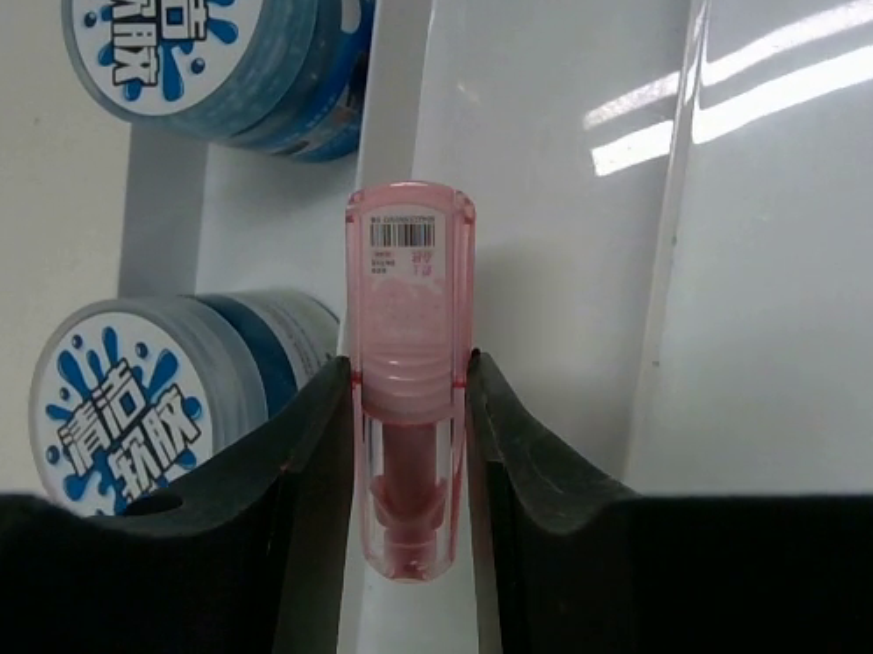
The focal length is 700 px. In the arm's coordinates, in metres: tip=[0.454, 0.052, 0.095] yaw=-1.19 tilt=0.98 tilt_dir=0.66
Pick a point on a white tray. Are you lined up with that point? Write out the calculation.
White tray: at (768, 295)
Where the gripper would land if lowered straight down: (414, 371)
Gap right in the image ≈ 0.073 m
Gap up in the image ≈ 0.016 m
Image right, in the arm's axes = (cos(yaw), sin(yaw)) = (cos(-1.19), sin(-1.19)) = (0.372, -0.928)
Image up, in the arm's axes = (-sin(yaw), cos(yaw)) = (0.928, 0.372)
Move = gap right × image right + gap up × image up = 0.073 × (0.372, -0.928) + 0.016 × (0.928, 0.372) = (0.042, -0.062) m
Goal = tip + move = (0.454, 0.052) + (0.042, -0.062) = (0.496, -0.010) m
Distance to move = √(0.042² + (-0.062)²) = 0.075 m
Lined up (within 0.02 m)? 0.075 ≥ 0.02, so no
